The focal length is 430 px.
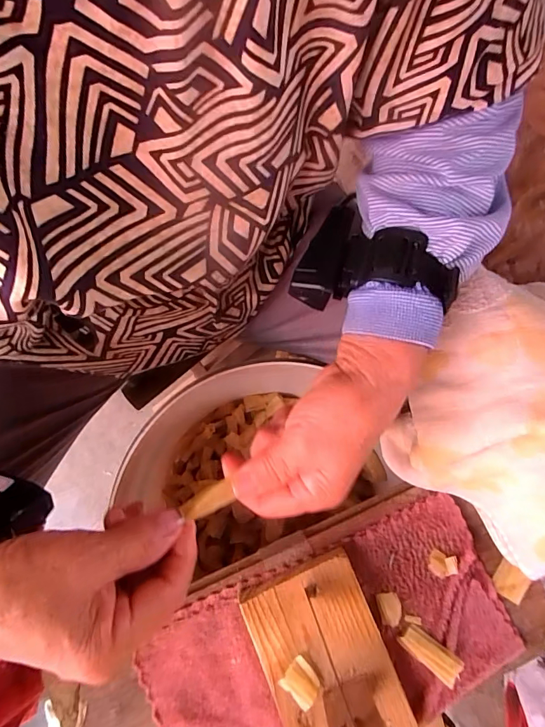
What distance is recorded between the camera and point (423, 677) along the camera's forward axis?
330mm

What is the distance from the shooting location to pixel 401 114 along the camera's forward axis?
0.819ft

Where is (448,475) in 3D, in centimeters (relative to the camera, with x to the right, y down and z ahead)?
(13.1, 8.3, 31.7)

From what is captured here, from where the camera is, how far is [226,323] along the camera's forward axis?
36.1 cm

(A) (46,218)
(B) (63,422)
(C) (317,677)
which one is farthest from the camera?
(B) (63,422)

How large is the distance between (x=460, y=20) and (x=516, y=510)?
0.989 feet

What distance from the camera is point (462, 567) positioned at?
34.1cm

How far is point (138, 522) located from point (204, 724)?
20.1 centimetres

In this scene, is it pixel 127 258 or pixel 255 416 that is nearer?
pixel 127 258

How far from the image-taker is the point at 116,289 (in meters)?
0.239

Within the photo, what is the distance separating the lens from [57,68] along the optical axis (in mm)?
163

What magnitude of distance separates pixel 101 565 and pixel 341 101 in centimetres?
27.0

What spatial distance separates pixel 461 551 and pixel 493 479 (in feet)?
0.274

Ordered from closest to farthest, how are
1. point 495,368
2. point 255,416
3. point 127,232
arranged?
point 127,232, point 495,368, point 255,416

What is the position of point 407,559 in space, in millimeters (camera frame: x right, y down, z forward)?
(110, 160, 348)

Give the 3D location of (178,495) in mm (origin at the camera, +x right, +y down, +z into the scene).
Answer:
(-114, 161, 521)

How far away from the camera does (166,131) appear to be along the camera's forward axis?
7.83 inches

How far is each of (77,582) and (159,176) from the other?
0.660 feet

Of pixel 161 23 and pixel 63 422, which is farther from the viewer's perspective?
pixel 63 422

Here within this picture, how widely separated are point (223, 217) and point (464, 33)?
14.8 cm

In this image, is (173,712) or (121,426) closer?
(173,712)

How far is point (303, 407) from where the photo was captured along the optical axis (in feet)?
0.821

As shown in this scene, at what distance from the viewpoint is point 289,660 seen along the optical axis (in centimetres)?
31.5
